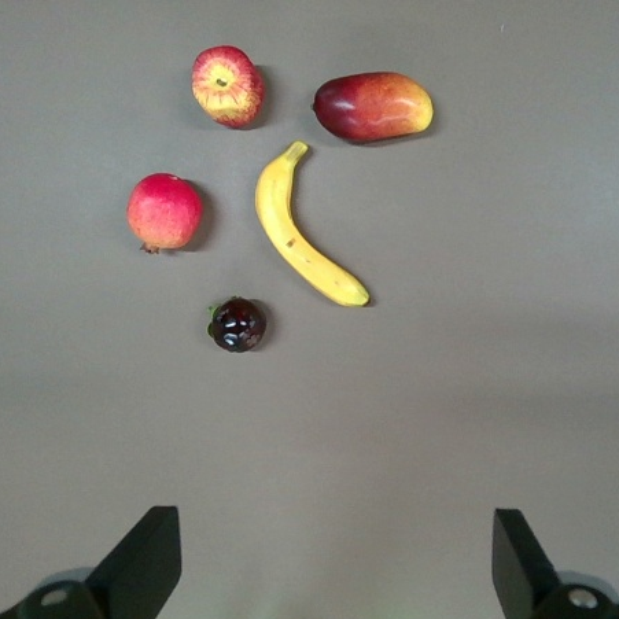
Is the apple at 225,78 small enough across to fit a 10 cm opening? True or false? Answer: true
